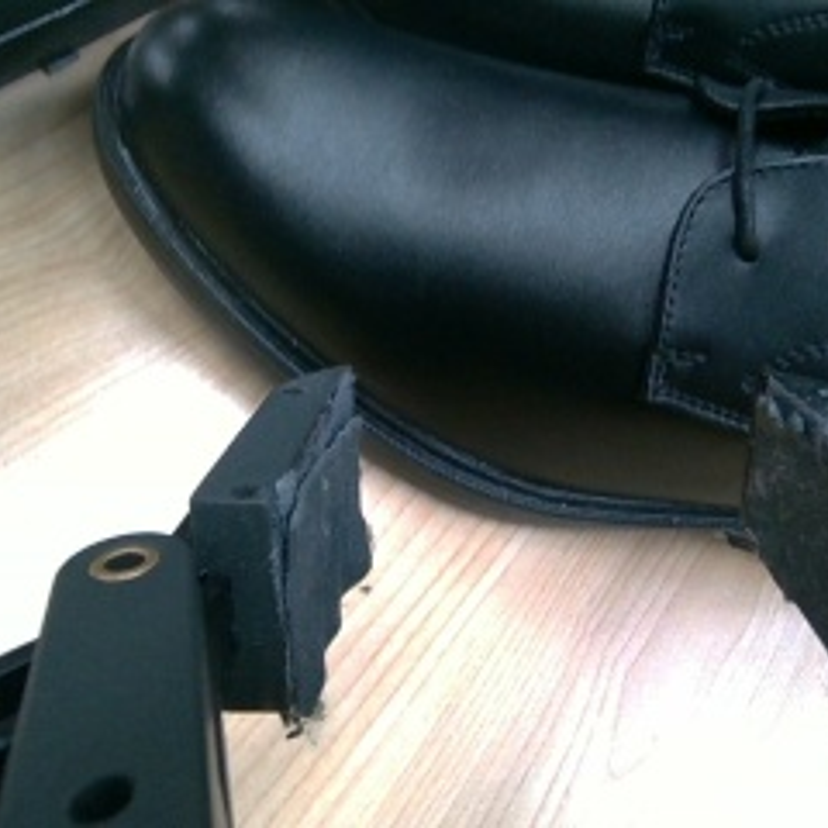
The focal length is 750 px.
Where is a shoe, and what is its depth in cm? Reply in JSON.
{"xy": [574, 250], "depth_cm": 15.5}
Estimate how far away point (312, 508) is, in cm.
8.4
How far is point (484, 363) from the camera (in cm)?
16.4
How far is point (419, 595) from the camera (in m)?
0.179
